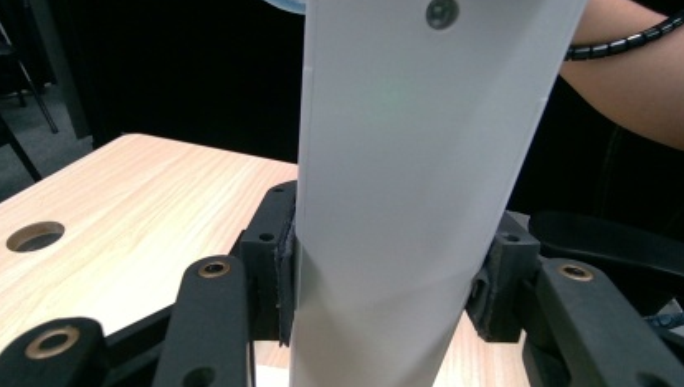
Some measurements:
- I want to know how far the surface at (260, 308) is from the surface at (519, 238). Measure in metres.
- 0.061 metres
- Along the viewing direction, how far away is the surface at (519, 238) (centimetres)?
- 8.1 centimetres
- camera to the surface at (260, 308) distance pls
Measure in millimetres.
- 82 millimetres
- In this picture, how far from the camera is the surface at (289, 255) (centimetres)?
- 8.3 centimetres
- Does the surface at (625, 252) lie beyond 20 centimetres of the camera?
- yes
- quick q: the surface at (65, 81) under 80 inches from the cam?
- yes
